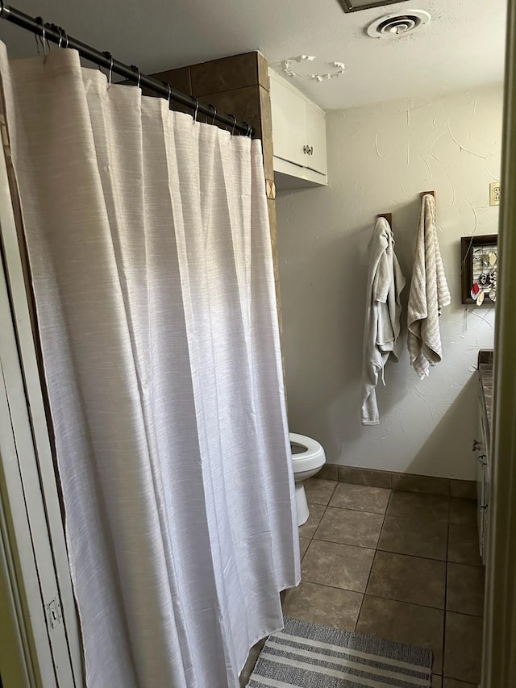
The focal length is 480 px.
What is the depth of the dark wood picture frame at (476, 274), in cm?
255.5
